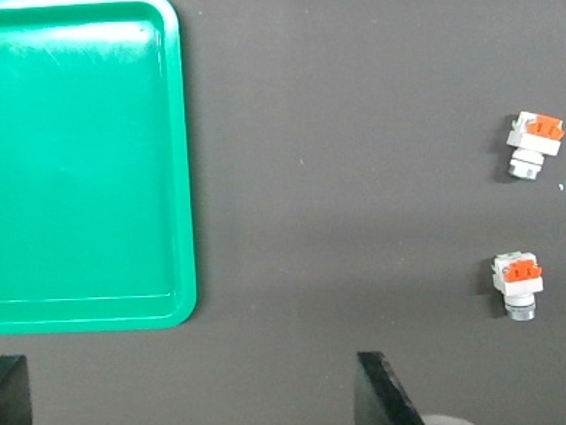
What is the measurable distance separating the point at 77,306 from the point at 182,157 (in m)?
0.20

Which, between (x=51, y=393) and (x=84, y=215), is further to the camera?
(x=51, y=393)

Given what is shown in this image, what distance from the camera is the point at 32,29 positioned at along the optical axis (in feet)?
1.70

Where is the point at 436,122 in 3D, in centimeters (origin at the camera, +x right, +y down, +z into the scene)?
(15.0, -9.0, 56.9)

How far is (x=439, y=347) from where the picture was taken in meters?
0.62

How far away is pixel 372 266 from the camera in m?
0.60

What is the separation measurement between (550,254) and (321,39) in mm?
324

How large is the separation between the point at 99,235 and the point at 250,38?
0.25 meters

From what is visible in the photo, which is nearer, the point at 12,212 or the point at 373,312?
the point at 12,212

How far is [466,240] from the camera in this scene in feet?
1.96

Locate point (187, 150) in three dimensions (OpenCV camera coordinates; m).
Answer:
(-0.096, -0.063, 0.557)

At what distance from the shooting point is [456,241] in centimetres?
59.8

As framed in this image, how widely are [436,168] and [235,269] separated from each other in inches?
8.94

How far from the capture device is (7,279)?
57.2 centimetres

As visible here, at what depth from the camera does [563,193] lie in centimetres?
59.4

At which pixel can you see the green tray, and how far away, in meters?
[52,158], 0.548 meters

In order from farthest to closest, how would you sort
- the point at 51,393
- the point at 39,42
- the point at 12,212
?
the point at 51,393 > the point at 12,212 > the point at 39,42

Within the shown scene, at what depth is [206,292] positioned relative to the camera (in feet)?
1.94
